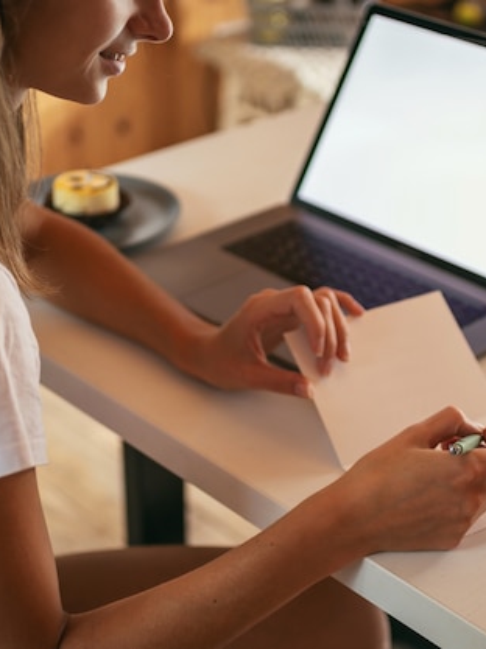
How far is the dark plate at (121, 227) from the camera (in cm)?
143.8
